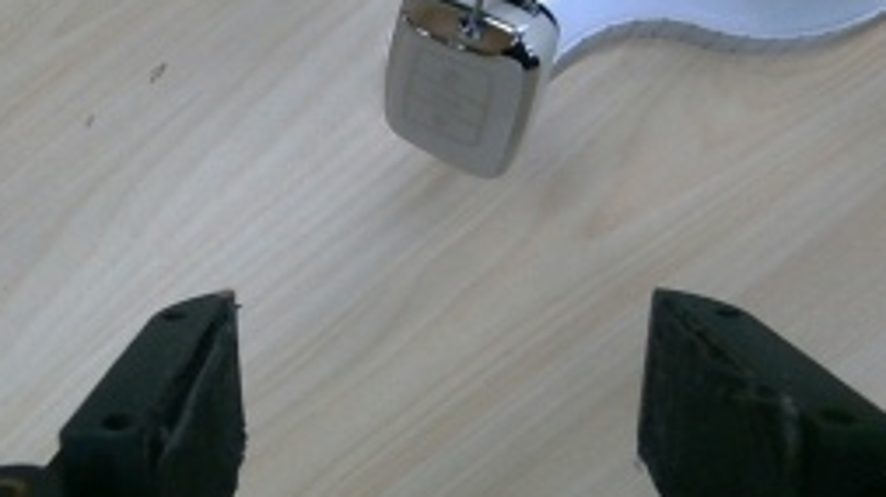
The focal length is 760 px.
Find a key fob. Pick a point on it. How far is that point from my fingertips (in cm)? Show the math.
Where the fingertips would meet: at (450, 341), depth: about 11.4 cm
Key fob: at (464, 71), depth: about 18.4 cm
Forward = object depth - fingertip depth = 18.4 - 11.4 = 7.0 cm
Right of the fingertips: about 0.9 cm
Down from the fingertips: about -6.1 cm
Total distance = sqrt(forward^2 + right^2 + down^2) = sqrt(7.0^2 + 0.9^2 + (-6.1)^2) = 9.3 cm
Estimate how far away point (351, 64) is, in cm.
29.6
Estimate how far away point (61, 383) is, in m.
0.297
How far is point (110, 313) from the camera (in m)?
0.297
